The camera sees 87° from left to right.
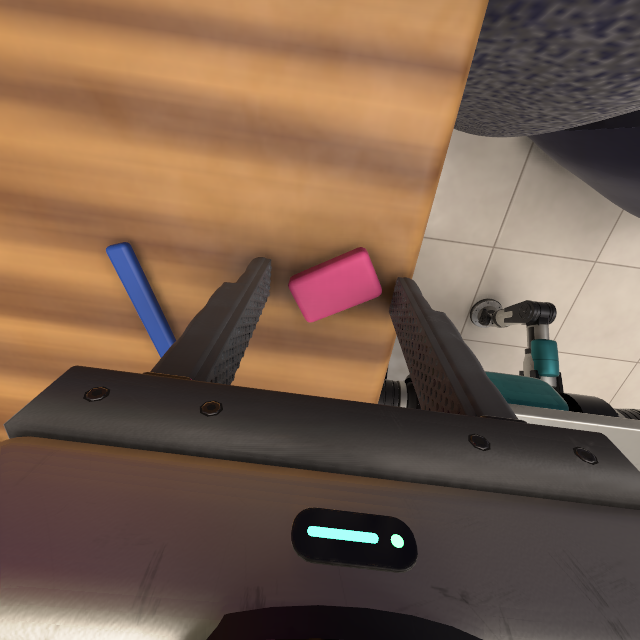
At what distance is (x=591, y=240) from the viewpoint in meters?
0.994

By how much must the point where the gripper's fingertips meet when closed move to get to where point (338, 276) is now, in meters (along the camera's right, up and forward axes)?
(0.003, 0.004, -0.017)

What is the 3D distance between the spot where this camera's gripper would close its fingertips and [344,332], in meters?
0.035

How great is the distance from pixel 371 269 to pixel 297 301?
0.047 m

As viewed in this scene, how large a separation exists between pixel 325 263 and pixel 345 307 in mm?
28

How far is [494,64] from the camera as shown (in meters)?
0.221

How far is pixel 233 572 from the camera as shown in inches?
1.77

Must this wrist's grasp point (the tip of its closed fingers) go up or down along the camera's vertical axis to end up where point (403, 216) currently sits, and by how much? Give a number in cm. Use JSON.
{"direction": "up", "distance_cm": 3.7}

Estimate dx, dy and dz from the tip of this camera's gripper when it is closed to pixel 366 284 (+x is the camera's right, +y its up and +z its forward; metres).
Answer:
(0.019, -0.001, -0.015)

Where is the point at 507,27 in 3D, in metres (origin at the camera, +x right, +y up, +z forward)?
(0.100, 0.156, 0.179)

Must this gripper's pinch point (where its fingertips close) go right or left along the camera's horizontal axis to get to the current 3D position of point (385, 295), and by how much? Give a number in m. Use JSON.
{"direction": "right", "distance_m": 0.034}

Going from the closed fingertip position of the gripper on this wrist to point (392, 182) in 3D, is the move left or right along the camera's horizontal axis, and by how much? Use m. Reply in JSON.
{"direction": "right", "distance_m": 0.032}

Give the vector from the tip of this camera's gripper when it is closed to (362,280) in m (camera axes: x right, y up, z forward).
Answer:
(0.017, 0.001, -0.016)

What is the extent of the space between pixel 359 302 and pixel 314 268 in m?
0.033

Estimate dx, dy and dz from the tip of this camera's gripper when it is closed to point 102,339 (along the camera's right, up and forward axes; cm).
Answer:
(-15.8, -3.4, 2.5)

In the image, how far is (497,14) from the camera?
17.0 centimetres

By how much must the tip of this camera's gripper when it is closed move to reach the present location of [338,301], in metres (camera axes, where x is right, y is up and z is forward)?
(0.003, -0.010, -0.010)

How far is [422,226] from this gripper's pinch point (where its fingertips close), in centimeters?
6.3

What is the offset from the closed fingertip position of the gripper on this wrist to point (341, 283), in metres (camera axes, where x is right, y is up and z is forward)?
(0.005, 0.000, -0.015)

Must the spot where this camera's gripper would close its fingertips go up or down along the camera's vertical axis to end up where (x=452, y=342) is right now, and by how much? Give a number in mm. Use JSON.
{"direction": "down", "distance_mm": 30}
